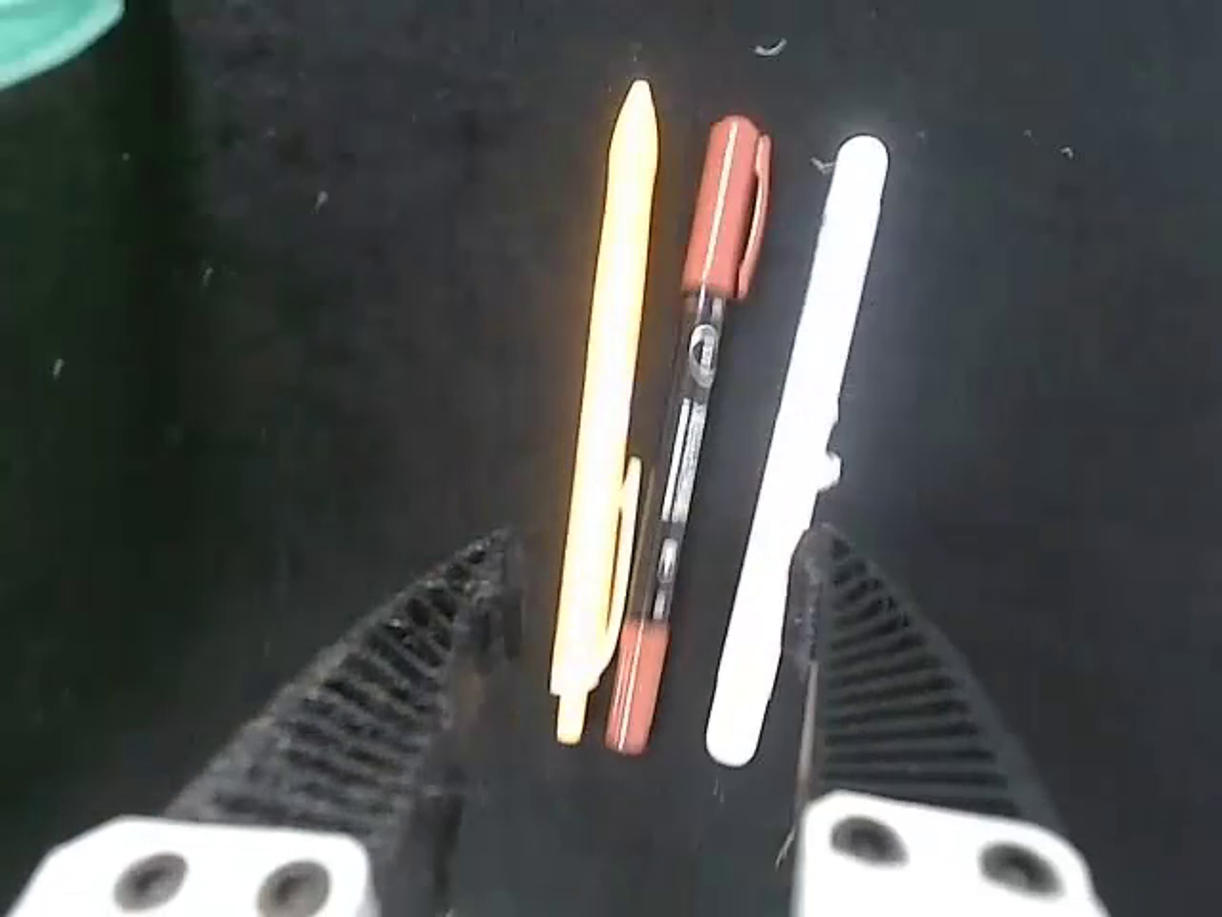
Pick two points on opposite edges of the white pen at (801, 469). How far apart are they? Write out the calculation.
Real size ≈ 15.1 cm
Opposite edges: (734, 766), (877, 138)
Size in the image = sqrt((877 - 734)^2 + (766 - 138)^2) = 644 px
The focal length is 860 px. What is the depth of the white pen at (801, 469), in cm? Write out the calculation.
Distance from the camera = focal length * real size / size in the image = 860 * 15.1 / 644 = 20.2 cm
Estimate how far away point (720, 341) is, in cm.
20.2
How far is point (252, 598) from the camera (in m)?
0.19
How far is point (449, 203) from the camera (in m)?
0.20
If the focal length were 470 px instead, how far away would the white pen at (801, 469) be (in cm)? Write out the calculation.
Distance from the camera = focal length * real size / size in the image = 470 * 15.1 / 644 = 11.0 cm
